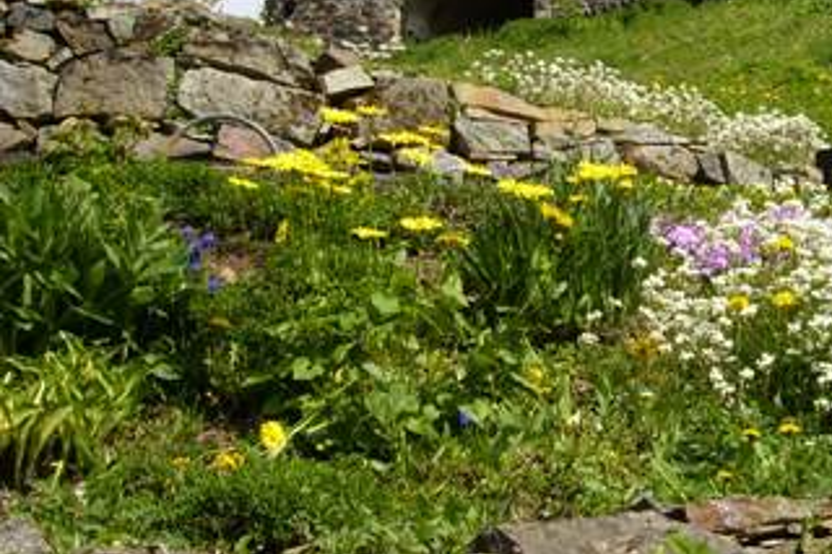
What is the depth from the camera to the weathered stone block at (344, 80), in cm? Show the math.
Opposite edges: (320, 87), (374, 77)
True size across the view ≈ 34.8 cm
Size in the image = √((374 - 320)² + (87 - 77)²) = 55 px
Focal length ≈ 1690 px
Distance from the camera = focal length · true size / size in the image = 1690 · 34.8 / 55 = 1069.3 cm
